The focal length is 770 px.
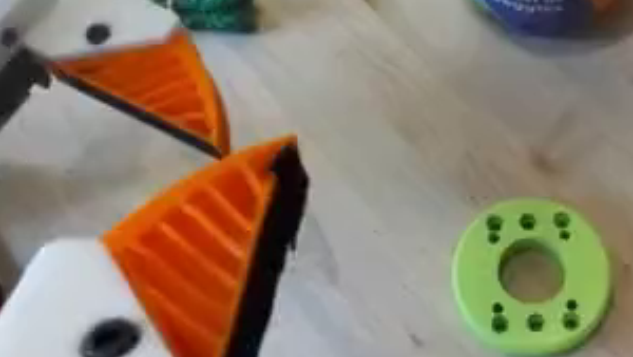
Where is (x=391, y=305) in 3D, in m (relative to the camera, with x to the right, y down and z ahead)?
(0.044, 0.073, 0.450)

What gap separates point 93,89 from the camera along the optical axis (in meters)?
0.34

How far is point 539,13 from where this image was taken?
45.7 cm

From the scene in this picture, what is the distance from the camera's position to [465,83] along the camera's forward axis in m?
0.51

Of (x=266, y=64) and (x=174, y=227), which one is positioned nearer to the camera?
(x=174, y=227)

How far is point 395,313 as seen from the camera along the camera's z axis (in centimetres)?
44.8

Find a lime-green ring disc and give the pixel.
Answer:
(532, 277)

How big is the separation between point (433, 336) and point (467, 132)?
0.440 feet

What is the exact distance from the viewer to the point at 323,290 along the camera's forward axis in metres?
0.46

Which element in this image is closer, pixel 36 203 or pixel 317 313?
pixel 317 313

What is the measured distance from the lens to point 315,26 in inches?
21.68

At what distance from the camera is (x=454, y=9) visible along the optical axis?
1.750ft

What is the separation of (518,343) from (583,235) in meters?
0.07

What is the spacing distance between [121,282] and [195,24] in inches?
17.25

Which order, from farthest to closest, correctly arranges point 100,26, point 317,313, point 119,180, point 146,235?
point 119,180 → point 317,313 → point 100,26 → point 146,235

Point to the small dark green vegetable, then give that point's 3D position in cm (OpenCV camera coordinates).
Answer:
(212,3), at (-6.9, -12.0, 54.1)

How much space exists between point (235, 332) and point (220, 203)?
0.03m

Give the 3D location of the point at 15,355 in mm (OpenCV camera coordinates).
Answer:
(-44, 26, 126)

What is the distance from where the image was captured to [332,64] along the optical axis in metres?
0.53
